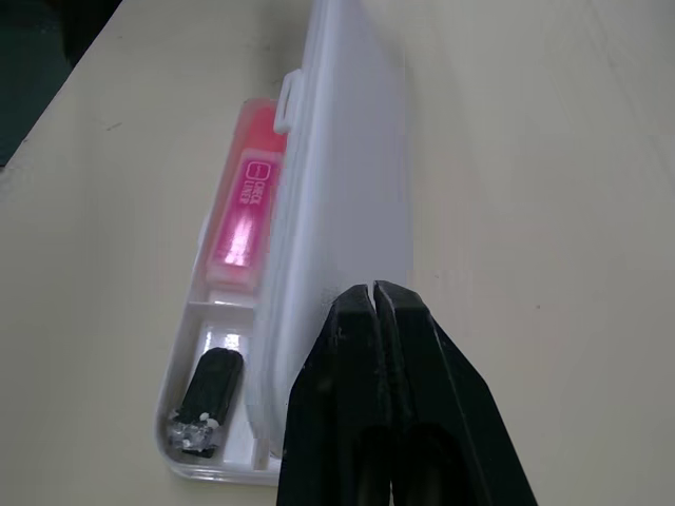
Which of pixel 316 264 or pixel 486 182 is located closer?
pixel 316 264

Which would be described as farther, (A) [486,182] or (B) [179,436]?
(A) [486,182]

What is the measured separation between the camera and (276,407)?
7.8 cm

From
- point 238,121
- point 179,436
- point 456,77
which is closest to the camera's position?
point 179,436

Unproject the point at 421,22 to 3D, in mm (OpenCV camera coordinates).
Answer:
(67, -176, 313)

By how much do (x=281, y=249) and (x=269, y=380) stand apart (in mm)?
32

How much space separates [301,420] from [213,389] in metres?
0.106

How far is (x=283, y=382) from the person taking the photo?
7.9cm

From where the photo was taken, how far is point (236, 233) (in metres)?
0.189

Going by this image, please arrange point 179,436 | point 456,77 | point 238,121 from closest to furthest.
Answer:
point 179,436 < point 238,121 < point 456,77

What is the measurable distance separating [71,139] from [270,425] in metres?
0.224

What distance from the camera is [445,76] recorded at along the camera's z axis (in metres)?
0.281

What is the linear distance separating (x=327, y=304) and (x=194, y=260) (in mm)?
120

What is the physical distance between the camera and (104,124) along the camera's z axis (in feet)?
0.775

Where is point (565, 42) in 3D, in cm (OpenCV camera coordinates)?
(18.0, -16.3, 31.7)

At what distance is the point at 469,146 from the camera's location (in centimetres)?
24.8

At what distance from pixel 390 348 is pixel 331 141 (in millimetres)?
73

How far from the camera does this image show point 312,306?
91mm

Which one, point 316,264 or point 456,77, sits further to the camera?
point 456,77

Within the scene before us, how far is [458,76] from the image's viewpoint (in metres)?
0.282

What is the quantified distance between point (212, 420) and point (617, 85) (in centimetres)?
33.9

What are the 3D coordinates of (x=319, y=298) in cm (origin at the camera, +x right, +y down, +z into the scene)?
(-0.3, 1.0, 9.4)

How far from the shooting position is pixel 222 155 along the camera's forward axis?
0.230 metres
